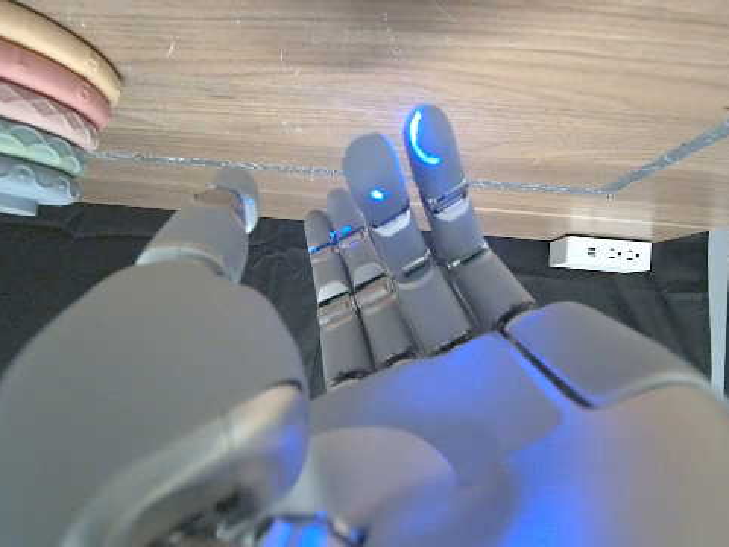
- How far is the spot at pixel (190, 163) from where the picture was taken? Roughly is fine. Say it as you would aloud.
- sixteen inches
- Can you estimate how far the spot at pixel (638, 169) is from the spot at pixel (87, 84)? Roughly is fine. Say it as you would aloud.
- sixteen inches
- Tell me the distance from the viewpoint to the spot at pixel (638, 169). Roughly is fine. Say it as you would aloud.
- eleven inches
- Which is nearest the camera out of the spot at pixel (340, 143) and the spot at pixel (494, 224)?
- the spot at pixel (340, 143)
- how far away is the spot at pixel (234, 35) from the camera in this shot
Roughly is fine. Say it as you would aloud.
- eight inches
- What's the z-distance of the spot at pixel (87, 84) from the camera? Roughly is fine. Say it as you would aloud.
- nine inches
